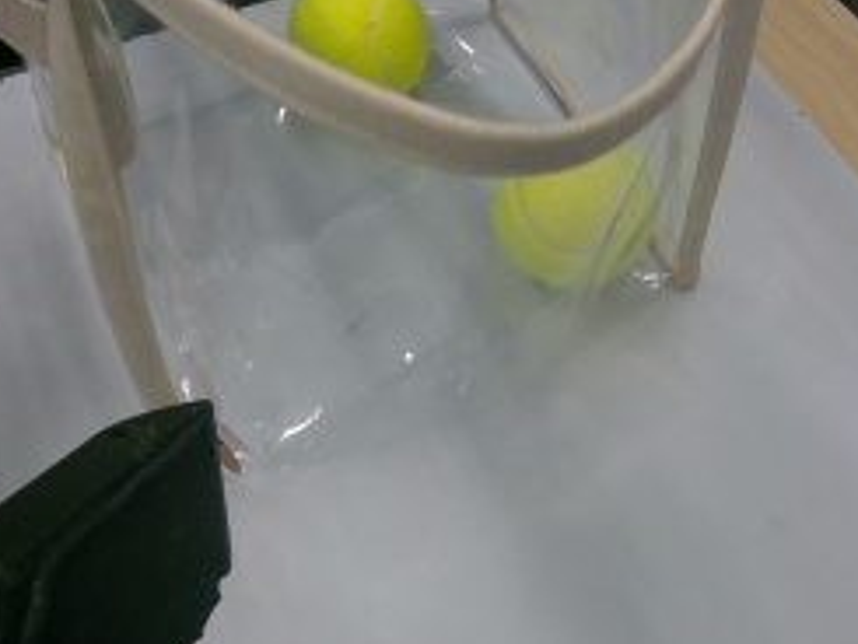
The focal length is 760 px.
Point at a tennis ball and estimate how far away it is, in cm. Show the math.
Pixel: (572, 215)
Edges: (501, 245), (654, 205)
Apparent size = sqrt((654 - 501)**2 + (245 - 205)**2) = 158 px
Real size ~ 7.7 cm
Depth = focal length * real size / apparent size = 760 * 7.7 / 158 = 37.0 cm
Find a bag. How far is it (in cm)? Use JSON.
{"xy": [365, 243], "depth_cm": 35.6}
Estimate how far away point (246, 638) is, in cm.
27.8
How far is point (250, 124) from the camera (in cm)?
38.8
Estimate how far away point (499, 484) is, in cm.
30.6
